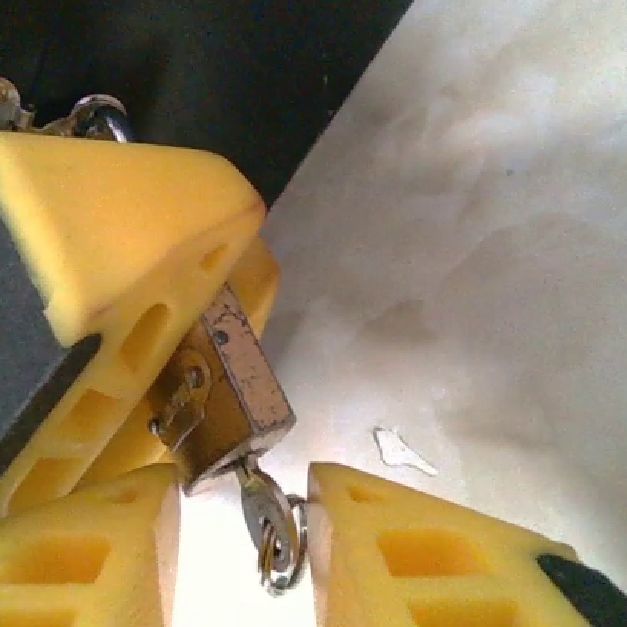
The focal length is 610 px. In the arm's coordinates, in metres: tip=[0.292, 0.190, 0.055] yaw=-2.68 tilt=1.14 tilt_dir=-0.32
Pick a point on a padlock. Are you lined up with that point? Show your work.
Padlock: at (236, 390)
Spot straight below the gripper: (243, 493)
Gap right in the picture ≈ 0.001 m
Gap up in the picture ≈ 0.016 m
Picture right, in the arm's axes = (cos(yaw), sin(yaw)) = (cos(-2.68), sin(-2.68)) = (-0.895, -0.445)
Picture up, in the arm's axes = (-sin(yaw), cos(yaw)) = (0.445, -0.895)
Move = gap right * picture right + gap up * picture up = 0.001 * (-0.895, -0.445) + 0.016 * (0.445, -0.895) = (0.006, -0.015) m
Goal = tip + move = (0.292, 0.190) + (0.006, -0.015) = (0.298, 0.175) m
Length of the move = sqrt(0.006^2 + (-0.015)^2) = 0.016 m
Lined up (within 0.02 m)? 0.016 < 0.02, so yes
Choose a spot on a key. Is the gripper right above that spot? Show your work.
Key: at (262, 505)
Spot straight below the gripper: (243, 493)
Gap right in the picture ≈ -0.006 m, after correcting for the viewing angle (in raw pixels, the point is right of the landing spot)
Gap up in the picture ≈ -0.003 m
Picture right, in the arm's axes = (cos(yaw), sin(yaw)) = (cos(-2.68), sin(-2.68)) = (-0.895, -0.445)
Picture up, in the arm's axes = (-sin(yaw), cos(yaw)) = (0.445, -0.895)
Move = gap right * picture right + gap up * picture up = -0.006 * (-0.895, -0.445) + (-0.003) * (0.445, -0.895) = (0.004, 0.005) m
Goal = tip + move = (0.292, 0.190) + (0.004, 0.005) = (0.296, 0.195) m
Length of the move = sqrt(0.004^2 + 0.005^2) = 0.006 m
Lined up (within 0.02 m)? 0.006 < 0.02, so yes
